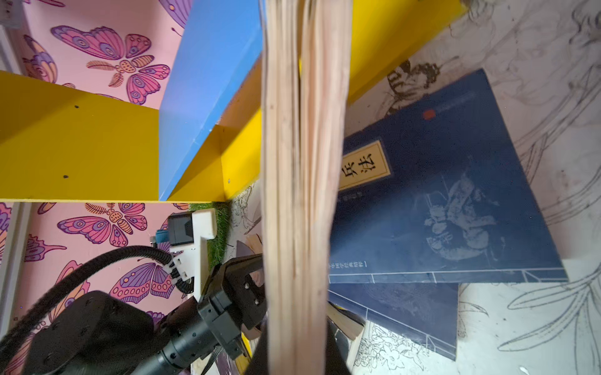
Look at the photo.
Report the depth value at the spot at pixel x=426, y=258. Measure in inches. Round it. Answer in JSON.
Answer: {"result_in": 7}
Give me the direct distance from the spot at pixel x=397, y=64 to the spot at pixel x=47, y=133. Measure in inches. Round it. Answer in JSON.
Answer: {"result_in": 20}
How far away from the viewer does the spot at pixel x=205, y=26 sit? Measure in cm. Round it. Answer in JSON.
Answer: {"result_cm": 25}
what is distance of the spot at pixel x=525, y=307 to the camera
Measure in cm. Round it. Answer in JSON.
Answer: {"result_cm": 14}
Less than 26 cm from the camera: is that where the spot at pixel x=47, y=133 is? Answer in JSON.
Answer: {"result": false}
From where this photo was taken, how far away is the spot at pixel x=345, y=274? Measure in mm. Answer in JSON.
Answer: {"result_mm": 210}
